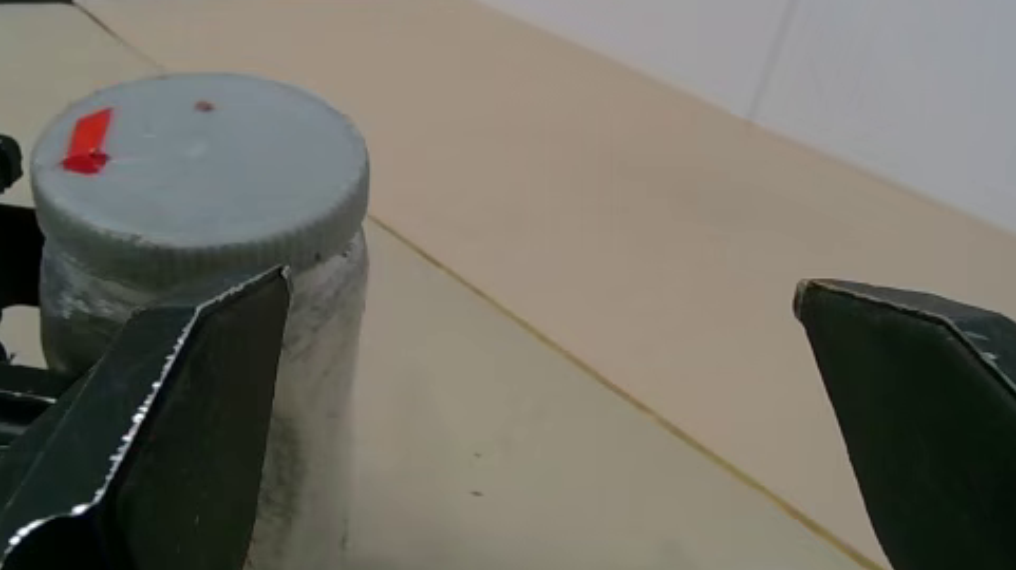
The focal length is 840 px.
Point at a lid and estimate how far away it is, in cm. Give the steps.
Position in the image: (172, 178)
Opposite edges: (34, 199), (367, 155)
Size in the image = √((367 − 34)² + (199 − 155)²) = 336 px
Physical size ≈ 5.2 cm
Distance from the camera = focal length × physical size ÷ size in the image = 840 × 5.2 ÷ 336 = 13.0 cm
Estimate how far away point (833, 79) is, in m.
0.697
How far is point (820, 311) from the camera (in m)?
0.098
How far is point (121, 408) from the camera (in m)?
0.064
